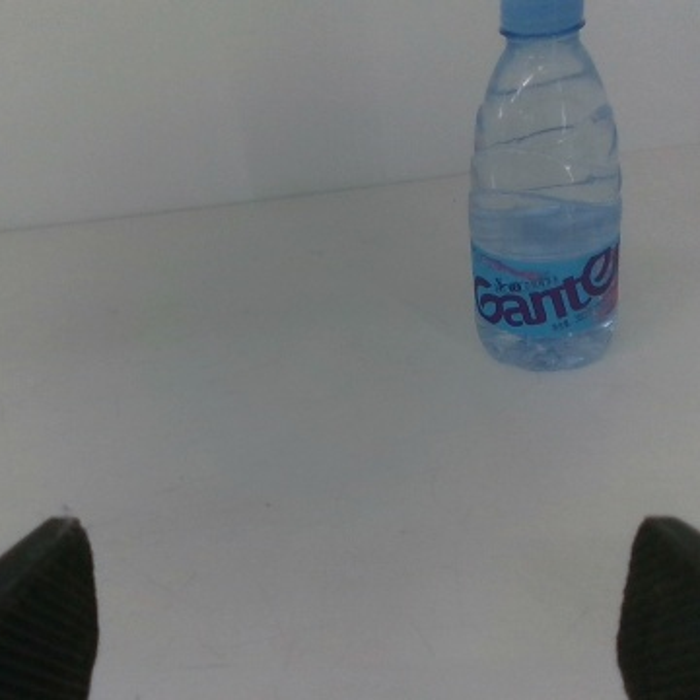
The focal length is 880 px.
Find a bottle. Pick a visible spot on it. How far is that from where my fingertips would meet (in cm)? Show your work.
Where the fingertips would meet: pixel (352, 591), depth ≈ 11.9 cm
Bottle: pixel (547, 175), depth ≈ 36.2 cm
Forward = object depth - fingertip depth = 36.2 - 11.9 = 24.3 cm
Right of the fingertips ≈ 9.5 cm
Down from the fingertips ≈ -10.6 cm
Total distance = sqrt(forward^2 + right^2 + down^2) = sqrt(24.3^2 + 9.5^2 + (-10.6)^2) = 28.2 cm
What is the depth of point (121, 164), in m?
0.618
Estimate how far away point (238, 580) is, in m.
0.325
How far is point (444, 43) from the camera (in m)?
0.569
